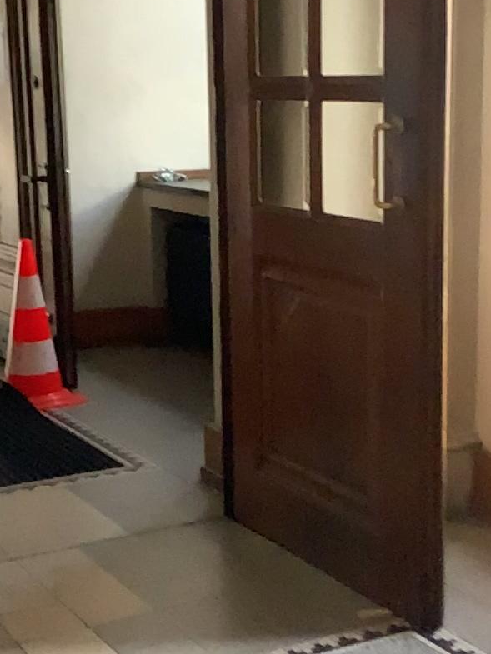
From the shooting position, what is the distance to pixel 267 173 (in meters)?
4.19

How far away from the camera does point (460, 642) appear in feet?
11.1

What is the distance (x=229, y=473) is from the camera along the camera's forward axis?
14.2 ft

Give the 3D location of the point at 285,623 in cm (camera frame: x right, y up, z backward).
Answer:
(11, -79, -354)

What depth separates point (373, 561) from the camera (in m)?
3.65

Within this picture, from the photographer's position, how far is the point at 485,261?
4316mm

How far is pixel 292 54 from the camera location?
160 inches

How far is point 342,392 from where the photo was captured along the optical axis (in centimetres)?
377

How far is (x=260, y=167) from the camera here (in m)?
4.21

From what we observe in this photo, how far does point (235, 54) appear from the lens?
4.21 metres
